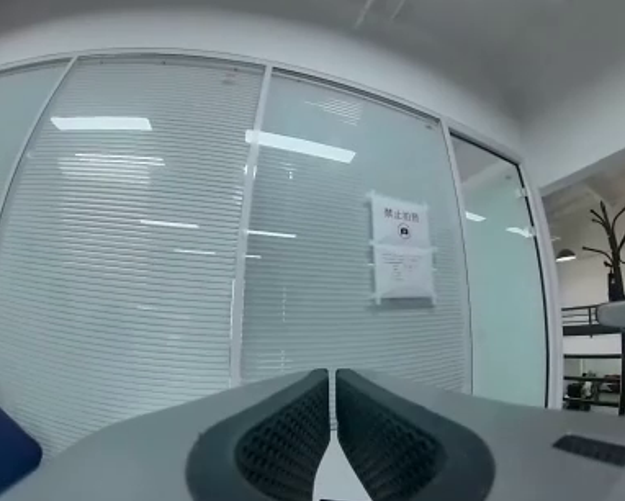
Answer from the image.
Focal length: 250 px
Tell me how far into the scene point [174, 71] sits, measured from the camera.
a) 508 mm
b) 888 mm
b) 888 mm
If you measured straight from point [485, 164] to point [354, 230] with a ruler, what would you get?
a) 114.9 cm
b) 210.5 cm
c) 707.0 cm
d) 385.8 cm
a) 114.9 cm
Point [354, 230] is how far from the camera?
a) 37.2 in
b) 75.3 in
a) 37.2 in
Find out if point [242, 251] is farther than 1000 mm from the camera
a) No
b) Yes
a) No
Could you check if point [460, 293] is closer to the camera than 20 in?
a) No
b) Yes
a) No
